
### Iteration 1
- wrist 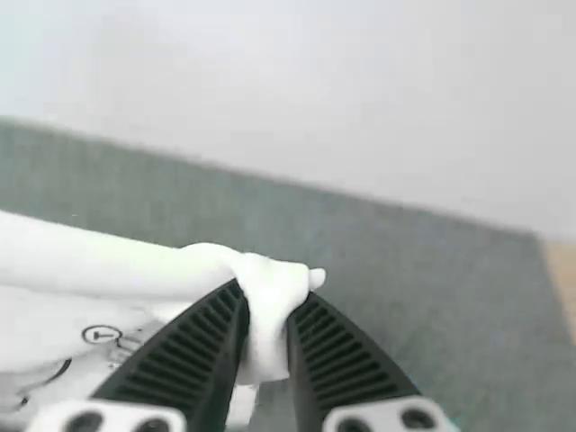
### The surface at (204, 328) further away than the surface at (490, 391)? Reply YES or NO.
NO

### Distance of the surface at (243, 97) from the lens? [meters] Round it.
0.46 m


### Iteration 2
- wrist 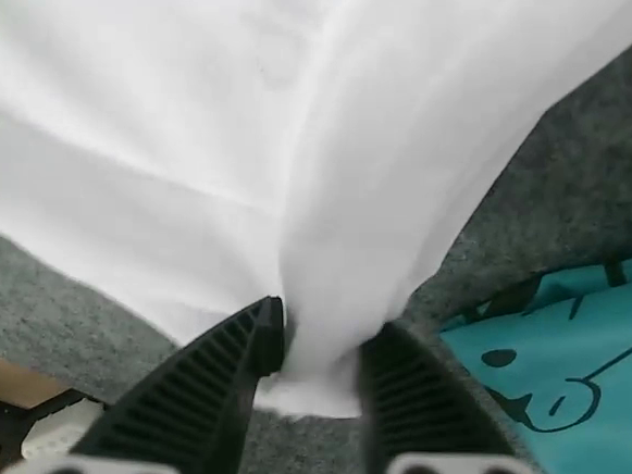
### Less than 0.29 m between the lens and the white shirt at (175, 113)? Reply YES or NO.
YES

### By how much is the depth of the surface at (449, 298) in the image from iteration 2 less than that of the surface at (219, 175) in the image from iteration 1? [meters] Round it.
0.36 m

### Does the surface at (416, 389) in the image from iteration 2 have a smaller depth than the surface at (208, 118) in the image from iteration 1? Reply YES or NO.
YES

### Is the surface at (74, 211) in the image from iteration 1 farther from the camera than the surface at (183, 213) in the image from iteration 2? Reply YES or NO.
YES

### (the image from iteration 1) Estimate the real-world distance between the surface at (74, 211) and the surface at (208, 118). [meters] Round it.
0.18 m

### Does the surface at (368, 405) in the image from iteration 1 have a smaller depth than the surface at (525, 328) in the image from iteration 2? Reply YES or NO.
YES

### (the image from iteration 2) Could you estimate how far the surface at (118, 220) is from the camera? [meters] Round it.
0.16 m

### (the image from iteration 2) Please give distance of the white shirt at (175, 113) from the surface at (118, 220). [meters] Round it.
0.04 m

